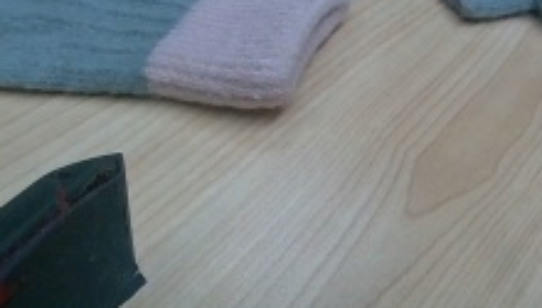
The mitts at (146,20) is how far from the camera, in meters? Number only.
0.214
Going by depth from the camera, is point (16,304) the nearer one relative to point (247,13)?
yes
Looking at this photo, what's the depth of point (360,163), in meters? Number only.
0.169
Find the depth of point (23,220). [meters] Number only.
0.071
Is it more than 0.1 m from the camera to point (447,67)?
yes
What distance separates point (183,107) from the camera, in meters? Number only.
0.192
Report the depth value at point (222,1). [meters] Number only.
0.213
